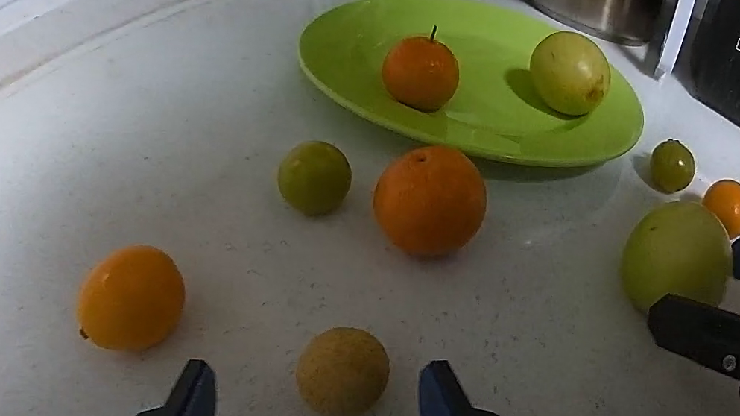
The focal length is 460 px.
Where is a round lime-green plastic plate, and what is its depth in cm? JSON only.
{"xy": [498, 118], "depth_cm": 22.7}
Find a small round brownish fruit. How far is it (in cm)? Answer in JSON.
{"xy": [344, 364], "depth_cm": 11.9}
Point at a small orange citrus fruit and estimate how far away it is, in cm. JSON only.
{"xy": [133, 300], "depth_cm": 13.1}
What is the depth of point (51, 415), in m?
0.13
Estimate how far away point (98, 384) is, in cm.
13.6
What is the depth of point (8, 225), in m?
0.19
